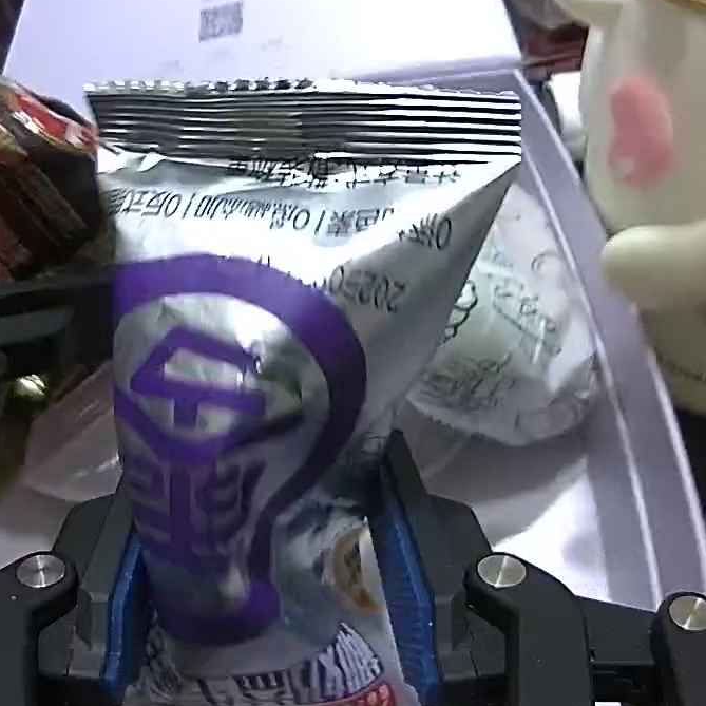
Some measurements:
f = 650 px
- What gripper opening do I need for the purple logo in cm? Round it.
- 3 centimetres
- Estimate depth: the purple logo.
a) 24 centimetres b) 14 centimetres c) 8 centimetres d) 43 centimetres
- c
